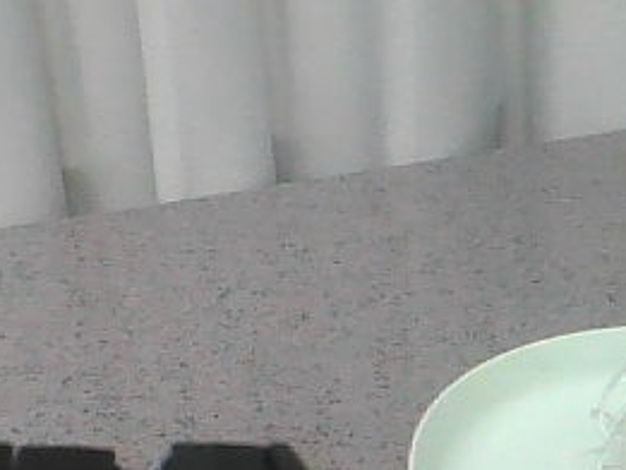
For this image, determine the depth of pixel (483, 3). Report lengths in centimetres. 71.2
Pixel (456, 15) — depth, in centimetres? 69.6
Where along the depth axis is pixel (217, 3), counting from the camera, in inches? 25.7
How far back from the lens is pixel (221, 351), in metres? 0.530
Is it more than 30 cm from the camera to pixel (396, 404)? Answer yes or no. yes
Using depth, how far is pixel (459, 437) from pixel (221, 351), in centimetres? 13.0
